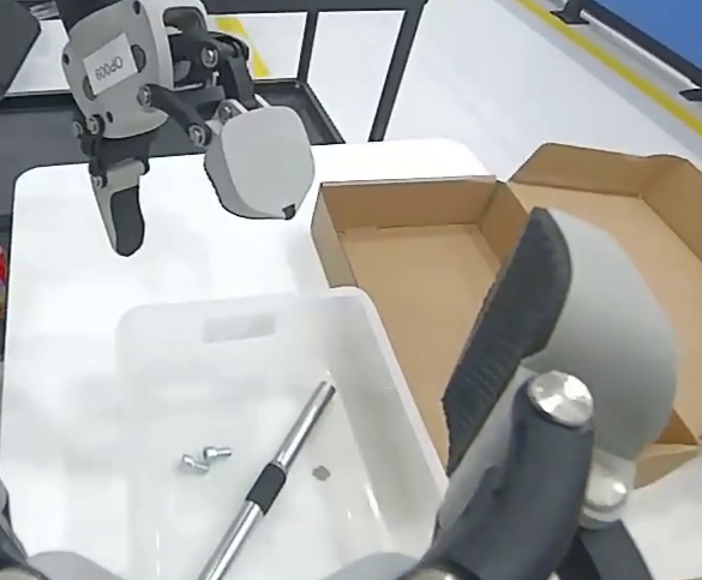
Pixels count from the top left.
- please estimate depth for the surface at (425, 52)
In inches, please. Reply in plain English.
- From where the picture was taken, the surface at (425, 52) is about 78.0 inches away.
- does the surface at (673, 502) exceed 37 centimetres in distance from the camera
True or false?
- True
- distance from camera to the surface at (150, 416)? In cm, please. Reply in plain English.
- Along the camera's viewing axis, the surface at (150, 416) is 46.2 centimetres out.
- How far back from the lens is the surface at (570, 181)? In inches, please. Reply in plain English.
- The camera is separated from the surface at (570, 181) by 26.3 inches.
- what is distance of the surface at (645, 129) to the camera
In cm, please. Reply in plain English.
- The distance from the camera to the surface at (645, 129) is 187.3 centimetres.
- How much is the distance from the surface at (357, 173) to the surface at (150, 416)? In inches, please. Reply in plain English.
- The surface at (357, 173) and the surface at (150, 416) are 14.2 inches apart.
